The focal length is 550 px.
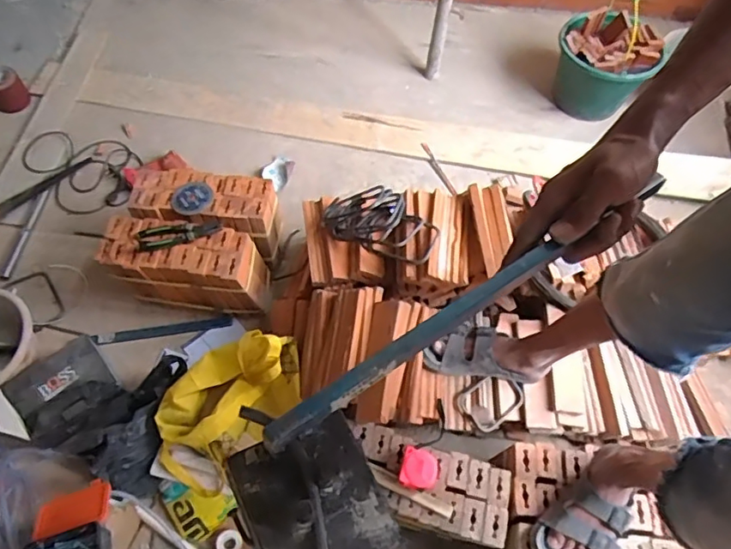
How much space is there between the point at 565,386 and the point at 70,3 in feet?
7.09

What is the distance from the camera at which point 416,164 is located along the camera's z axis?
1652mm

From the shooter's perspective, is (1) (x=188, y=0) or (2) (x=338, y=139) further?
(1) (x=188, y=0)

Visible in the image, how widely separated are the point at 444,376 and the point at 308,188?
28.69 inches

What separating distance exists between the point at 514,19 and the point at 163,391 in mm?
1661

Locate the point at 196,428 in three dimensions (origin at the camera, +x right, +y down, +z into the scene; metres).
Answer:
(-0.348, 0.316, 1.127)

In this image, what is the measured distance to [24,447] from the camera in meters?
1.17

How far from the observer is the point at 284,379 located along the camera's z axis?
118.0 centimetres

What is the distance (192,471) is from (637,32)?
1.64 meters

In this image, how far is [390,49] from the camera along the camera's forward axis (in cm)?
189.3

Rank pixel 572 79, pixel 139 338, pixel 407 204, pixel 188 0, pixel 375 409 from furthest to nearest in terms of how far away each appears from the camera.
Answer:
pixel 188 0, pixel 572 79, pixel 139 338, pixel 407 204, pixel 375 409

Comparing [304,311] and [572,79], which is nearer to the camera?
[304,311]

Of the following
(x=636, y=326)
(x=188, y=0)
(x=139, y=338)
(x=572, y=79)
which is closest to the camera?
(x=636, y=326)

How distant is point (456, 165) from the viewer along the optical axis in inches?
65.47

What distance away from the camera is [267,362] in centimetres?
114.8

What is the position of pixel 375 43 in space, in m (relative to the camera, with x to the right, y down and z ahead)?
(0.034, -0.822, 1.909)

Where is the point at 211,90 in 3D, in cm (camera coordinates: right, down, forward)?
(-50.9, -60.9, 176.4)

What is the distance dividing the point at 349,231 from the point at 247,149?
0.63 m

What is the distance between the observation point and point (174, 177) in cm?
132.3

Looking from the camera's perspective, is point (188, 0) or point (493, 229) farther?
point (188, 0)

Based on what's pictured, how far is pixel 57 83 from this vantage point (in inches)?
67.92

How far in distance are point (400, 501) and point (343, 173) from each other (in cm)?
94.2

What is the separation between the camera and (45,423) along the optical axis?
1.15 m
